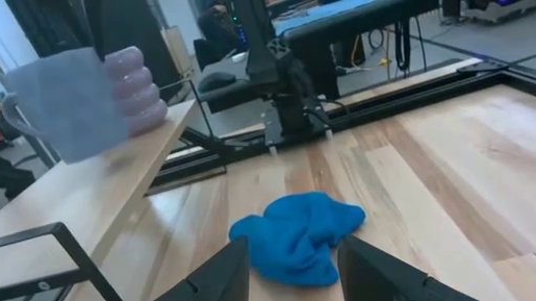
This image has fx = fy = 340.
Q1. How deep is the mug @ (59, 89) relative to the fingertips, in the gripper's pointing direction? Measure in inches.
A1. 9.7 inches

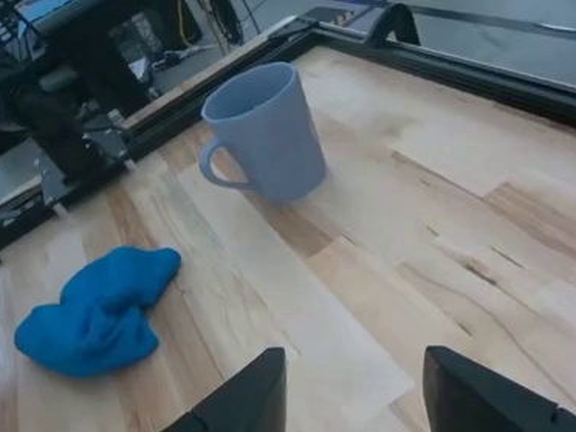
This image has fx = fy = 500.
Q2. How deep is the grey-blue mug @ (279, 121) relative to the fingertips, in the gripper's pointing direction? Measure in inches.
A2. 13.0 inches

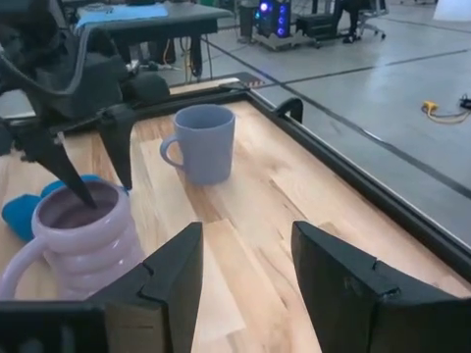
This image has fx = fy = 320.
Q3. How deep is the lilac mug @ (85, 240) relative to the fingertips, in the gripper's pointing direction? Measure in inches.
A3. 5.2 inches

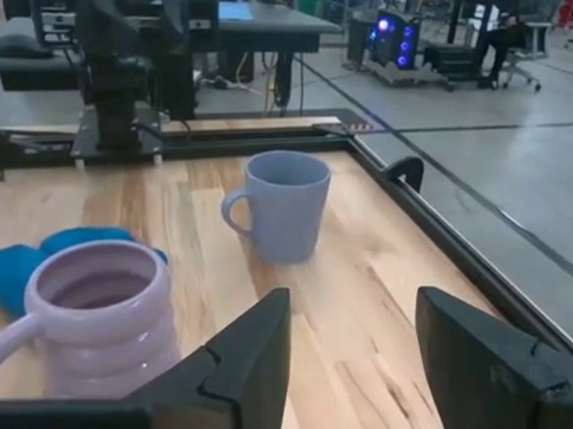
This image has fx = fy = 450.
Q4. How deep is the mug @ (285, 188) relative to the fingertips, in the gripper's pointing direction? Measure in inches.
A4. 12.5 inches

